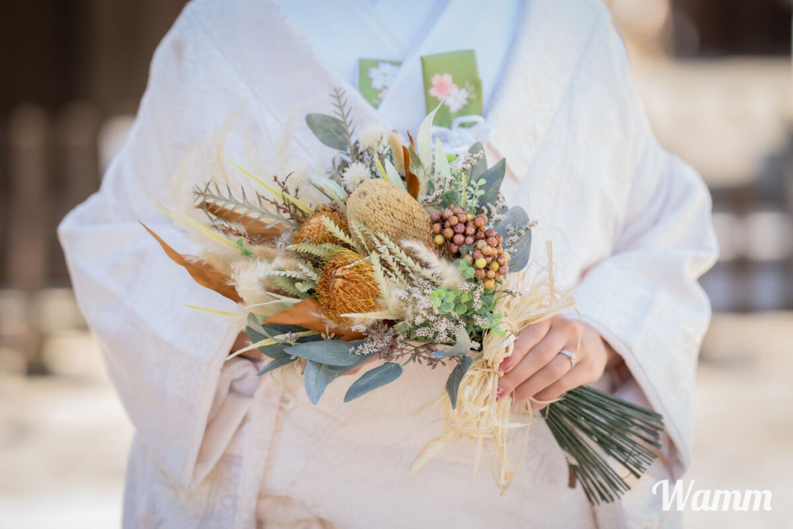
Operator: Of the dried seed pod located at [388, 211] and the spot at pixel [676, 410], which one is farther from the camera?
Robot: The spot at pixel [676, 410].
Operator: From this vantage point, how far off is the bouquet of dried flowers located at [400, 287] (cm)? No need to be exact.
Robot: About 78 centimeters.
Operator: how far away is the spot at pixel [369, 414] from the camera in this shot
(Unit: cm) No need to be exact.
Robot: About 98 centimeters.
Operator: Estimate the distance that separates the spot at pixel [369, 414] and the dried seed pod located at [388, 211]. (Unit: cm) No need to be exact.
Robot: About 26 centimeters.
